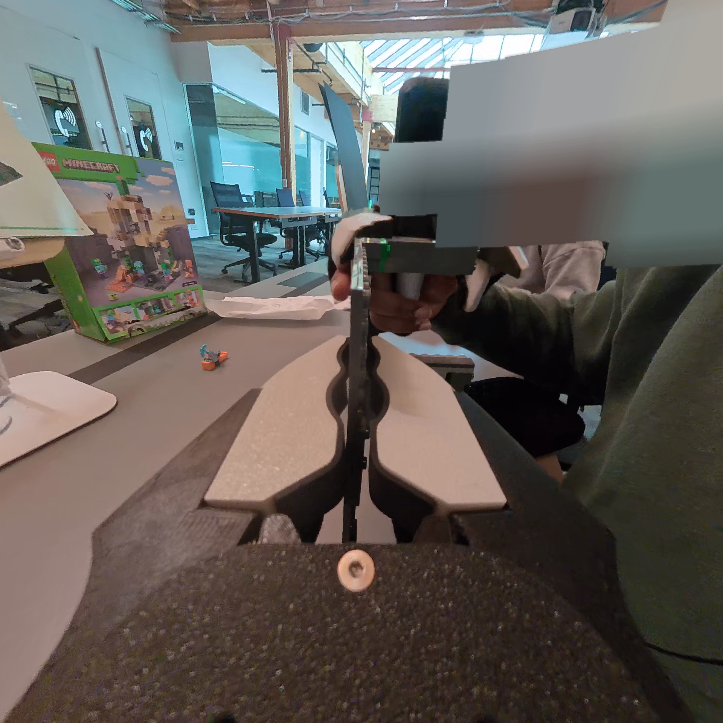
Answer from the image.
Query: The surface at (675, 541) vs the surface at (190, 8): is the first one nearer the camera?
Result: Yes
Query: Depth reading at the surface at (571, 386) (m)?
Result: About 0.389 metres
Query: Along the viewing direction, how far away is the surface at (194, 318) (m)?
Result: About 0.606 metres
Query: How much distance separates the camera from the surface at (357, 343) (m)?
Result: About 0.091 metres
